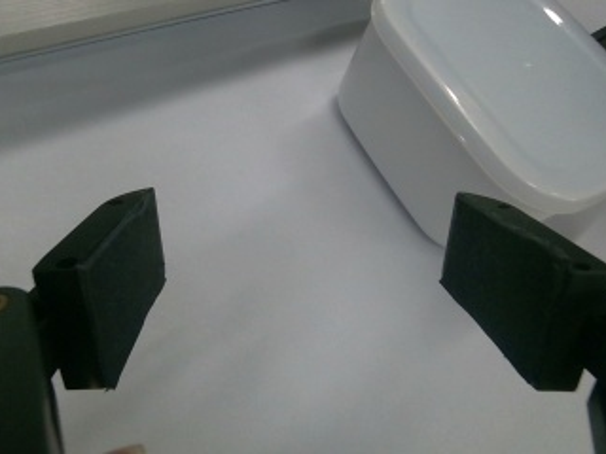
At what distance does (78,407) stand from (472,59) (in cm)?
19.4

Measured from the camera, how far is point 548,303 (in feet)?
0.260

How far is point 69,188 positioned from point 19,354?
117 millimetres

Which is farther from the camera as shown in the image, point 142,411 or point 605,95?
point 605,95

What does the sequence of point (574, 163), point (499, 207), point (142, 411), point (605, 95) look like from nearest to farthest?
point (499, 207), point (142, 411), point (574, 163), point (605, 95)

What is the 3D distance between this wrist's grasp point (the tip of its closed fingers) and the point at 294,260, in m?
0.063

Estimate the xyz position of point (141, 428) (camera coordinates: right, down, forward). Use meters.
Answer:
(-0.052, 0.064, 0.127)

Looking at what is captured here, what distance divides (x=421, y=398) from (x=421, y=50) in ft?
0.450

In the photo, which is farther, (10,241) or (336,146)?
(336,146)

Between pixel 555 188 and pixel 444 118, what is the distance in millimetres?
46

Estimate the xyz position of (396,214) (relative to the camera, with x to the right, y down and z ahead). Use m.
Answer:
(0.046, -0.006, 0.206)

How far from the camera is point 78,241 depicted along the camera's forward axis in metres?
0.076

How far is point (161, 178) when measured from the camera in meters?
0.171

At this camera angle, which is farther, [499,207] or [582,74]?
[582,74]

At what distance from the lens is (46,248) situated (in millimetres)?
142

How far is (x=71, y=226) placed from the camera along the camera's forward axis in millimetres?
149

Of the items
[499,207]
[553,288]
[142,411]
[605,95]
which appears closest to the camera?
[553,288]

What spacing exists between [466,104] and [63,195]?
6.21 inches

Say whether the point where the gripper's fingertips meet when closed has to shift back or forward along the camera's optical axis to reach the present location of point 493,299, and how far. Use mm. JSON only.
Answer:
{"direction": "back", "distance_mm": 20}

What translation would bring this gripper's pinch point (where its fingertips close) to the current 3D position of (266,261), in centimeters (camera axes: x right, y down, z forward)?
(-1.8, 0.8, 5.7)

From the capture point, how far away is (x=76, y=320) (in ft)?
0.228

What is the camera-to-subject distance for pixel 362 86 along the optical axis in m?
0.197

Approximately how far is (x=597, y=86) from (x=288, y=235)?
154mm

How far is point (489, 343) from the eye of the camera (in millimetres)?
189

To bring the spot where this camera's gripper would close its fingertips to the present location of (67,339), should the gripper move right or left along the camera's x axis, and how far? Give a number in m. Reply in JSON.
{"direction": "left", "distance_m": 0.045}

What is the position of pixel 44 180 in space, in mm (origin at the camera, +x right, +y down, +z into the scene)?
(-101, -18, 153)

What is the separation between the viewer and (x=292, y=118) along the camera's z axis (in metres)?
0.214
